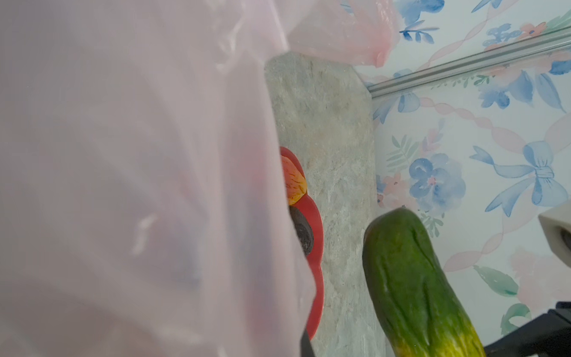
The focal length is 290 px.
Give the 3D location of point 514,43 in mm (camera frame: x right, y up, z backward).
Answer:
(559, 308, -677)

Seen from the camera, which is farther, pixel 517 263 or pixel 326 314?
pixel 517 263

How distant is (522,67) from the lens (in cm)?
68.9

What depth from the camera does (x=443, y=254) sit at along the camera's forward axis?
0.722 metres

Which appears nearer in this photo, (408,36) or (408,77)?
(408,36)

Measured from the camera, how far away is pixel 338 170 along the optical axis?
586 mm

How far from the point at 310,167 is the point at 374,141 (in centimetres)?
46.7

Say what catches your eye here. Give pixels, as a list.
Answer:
- film [66,131]

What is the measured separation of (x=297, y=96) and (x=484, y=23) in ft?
1.636

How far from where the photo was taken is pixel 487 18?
0.614 m

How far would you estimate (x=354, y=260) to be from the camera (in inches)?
23.79

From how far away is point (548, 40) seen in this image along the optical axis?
64.7 cm

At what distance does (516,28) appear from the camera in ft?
2.098

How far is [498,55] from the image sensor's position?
69.9cm

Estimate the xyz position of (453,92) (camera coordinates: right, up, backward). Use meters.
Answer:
(0.463, 0.220, -0.772)

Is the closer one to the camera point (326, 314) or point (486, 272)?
point (326, 314)

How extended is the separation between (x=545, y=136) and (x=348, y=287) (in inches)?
22.19

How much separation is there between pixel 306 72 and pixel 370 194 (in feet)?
1.199
